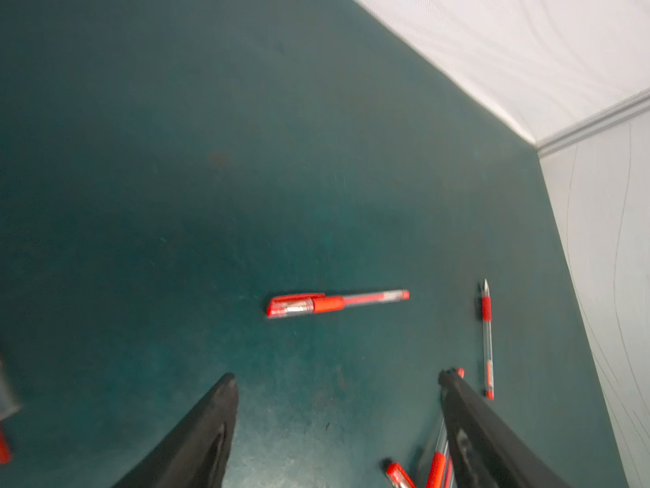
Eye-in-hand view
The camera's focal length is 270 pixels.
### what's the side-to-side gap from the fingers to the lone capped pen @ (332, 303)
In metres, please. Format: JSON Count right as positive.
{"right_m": -0.005}

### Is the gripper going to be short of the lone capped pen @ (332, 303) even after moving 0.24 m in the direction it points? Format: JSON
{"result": false}

